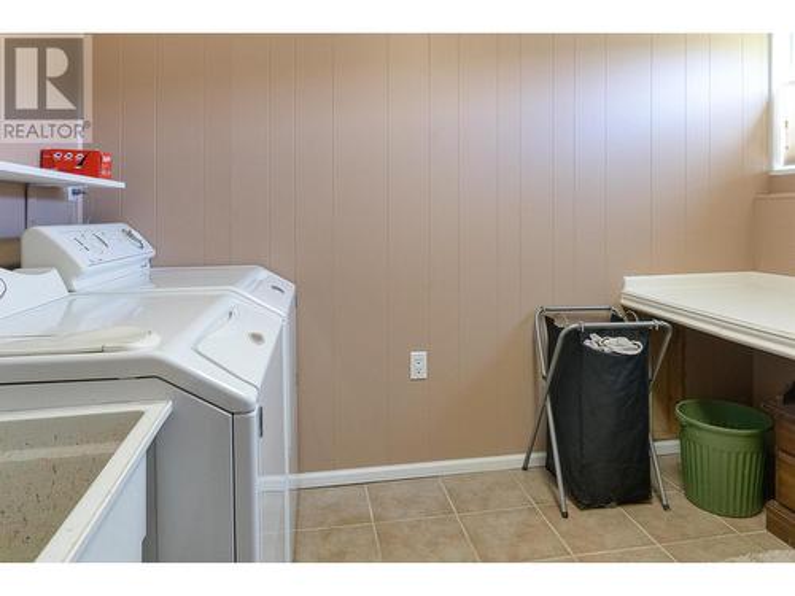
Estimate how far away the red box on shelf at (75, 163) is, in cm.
178.9
